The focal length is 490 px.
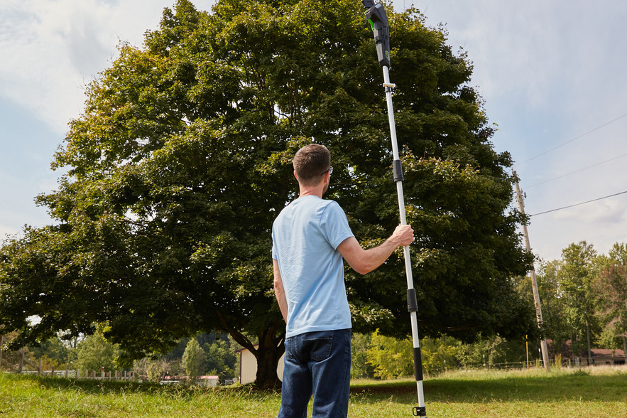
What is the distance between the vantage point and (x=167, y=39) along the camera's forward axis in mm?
18283

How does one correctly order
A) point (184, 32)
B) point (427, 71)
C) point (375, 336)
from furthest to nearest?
point (375, 336) > point (184, 32) > point (427, 71)

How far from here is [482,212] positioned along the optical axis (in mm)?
14324

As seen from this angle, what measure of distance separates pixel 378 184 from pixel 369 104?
315cm

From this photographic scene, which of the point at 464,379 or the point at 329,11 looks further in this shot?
the point at 464,379

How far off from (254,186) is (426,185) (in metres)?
4.87

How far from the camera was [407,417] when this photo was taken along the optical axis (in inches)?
315

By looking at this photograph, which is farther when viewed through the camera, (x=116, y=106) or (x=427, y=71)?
(x=116, y=106)

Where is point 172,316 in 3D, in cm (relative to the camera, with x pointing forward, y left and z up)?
(1431, 411, -316)

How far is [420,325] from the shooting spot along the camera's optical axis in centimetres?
1567

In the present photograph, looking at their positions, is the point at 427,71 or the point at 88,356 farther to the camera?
the point at 88,356

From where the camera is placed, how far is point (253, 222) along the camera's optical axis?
15415 mm

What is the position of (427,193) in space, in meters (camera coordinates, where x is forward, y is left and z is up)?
(13.11, -3.03, 0.40)

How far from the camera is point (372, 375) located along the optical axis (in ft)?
221

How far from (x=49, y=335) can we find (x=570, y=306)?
5489 cm

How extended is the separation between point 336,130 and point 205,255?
203 inches

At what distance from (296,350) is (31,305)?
45.8ft

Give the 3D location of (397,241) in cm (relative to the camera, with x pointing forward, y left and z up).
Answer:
(304, -52, -20)

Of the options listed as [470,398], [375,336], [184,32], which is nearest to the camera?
[470,398]

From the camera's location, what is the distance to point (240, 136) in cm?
1501

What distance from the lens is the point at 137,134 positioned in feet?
50.6

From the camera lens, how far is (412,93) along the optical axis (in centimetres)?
1601

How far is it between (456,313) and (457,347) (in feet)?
137
